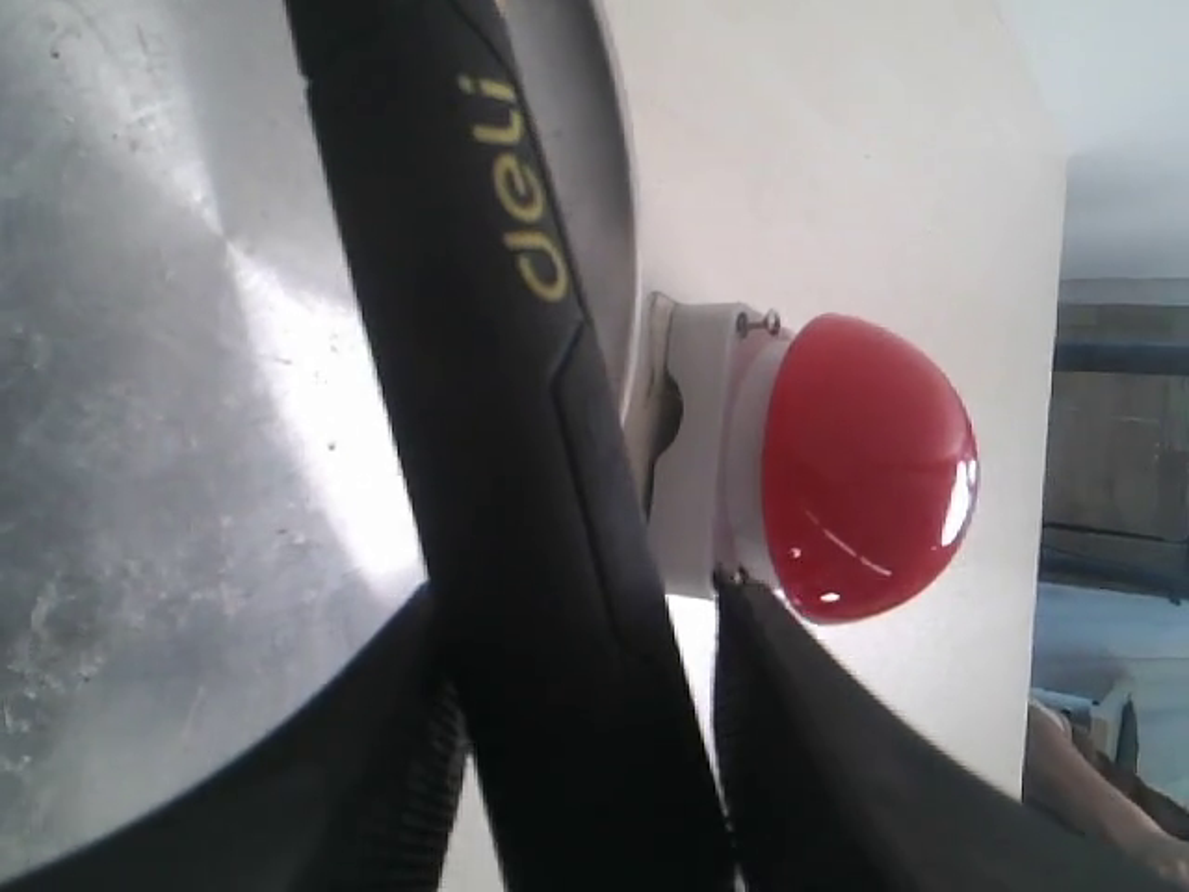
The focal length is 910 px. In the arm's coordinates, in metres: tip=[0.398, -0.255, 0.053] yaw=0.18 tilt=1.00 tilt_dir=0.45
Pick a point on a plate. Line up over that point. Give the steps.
Plate: pixel (169, 465)
Where the gripper would land: (278, 562)
Offset right in the picture: about -0.018 m
Offset up in the picture: about 0.020 m
Picture right, in the arm's axes = (cos(yaw), sin(yaw)) = (cos(0.18), sin(0.18)) = (0.984, 0.179)
Picture up, in the arm's axes = (-sin(yaw), cos(yaw)) = (-0.179, 0.984)
Move = offset right * picture right + offset up * picture up = -0.018 * (0.984, 0.179) + 0.020 * (-0.179, 0.984) = (-0.021, 0.016) m
New position = tip + move = (0.398, -0.255) + (-0.021, 0.016) = (0.377, -0.239) m
Distance to move = sqrt((-0.021)^2 + 0.016^2) = 0.026 m
Lined up already (within 0.02 m)? 0.026 >= 0.02, so no
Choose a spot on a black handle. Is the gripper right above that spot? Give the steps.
Black handle: pixel (500, 370)
Where the gripper would land: (278, 562)
Offset right in the picture: about -0.026 m (as if seen from straight overhead; perspective puts the point's pixel right of the landing spot)
Offset up in the picture: about 0.039 m
Picture right, in the arm's axes = (cos(yaw), sin(yaw)) = (cos(0.18), sin(0.18)) = (0.984, 0.179)
Picture up, in the arm's axes = (-sin(yaw), cos(yaw)) = (-0.179, 0.984)
Move = offset right * picture right + offset up * picture up = -0.026 * (0.984, 0.179) + 0.039 * (-0.179, 0.984) = (-0.033, 0.034) m
New position = tip + move = (0.398, -0.255) + (-0.033, 0.034) = (0.365, -0.221) m
Distance to move = sqrt((-0.033)^2 + 0.034^2) = 0.047 m
Lined up (within 0.02 m)? 0.047 >= 0.02, so no
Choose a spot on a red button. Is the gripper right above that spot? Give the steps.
Red button: pixel (866, 465)
Where the gripper would land: (278, 562)
Offset right in the picture: about 0.134 m
Offset up in the picture: about 0.001 m
Picture right, in the arm's axes = (cos(yaw), sin(yaw)) = (cos(0.18), sin(0.18)) = (0.984, 0.179)
Picture up, in the arm's axes = (-sin(yaw), cos(yaw)) = (-0.179, 0.984)
Move = offset right * picture right + offset up * picture up = 0.134 * (0.984, 0.179) + 0.001 * (-0.179, 0.984) = (0.132, 0.025) m
New position = tip + move = (0.398, -0.255) + (0.132, 0.025) = (0.530, -0.230) m
Distance to move = sqrt(0.132^2 + 0.025^2) = 0.134 m
Lined up (within 0.02 m)? 0.134 >= 0.02, so no
